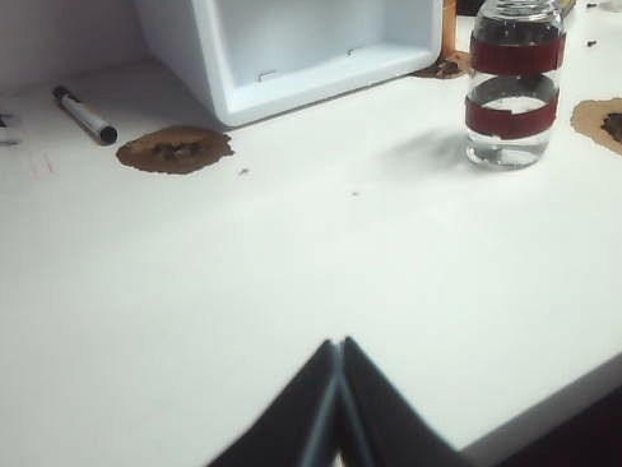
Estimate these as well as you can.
Can you tell how far the bottle at (514, 73) is from the camera in centimeters? Reply in plain English. Answer: The z-distance from the camera to the bottle at (514, 73) is 38.5 cm.
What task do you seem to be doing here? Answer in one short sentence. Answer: No clear task is visible, as my gripper is over an empty part of the table and isn't holding anything.
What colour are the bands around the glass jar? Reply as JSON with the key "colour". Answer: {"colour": "dark red"}
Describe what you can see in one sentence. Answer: A worn white tabletop holds a pale plastic bin, a glass jar of clear liquid and a marker, with brown patches where the surface is damaged and dark gripper fingertips at the bottom of the view.
Which is the more distant of the spot at (227, 74) and the spot at (593, 183)? Reply in plain English. Answer: Between the spot at (227, 74) and the spot at (593, 183), the one lying at greater depth is the spot at (227, 74).
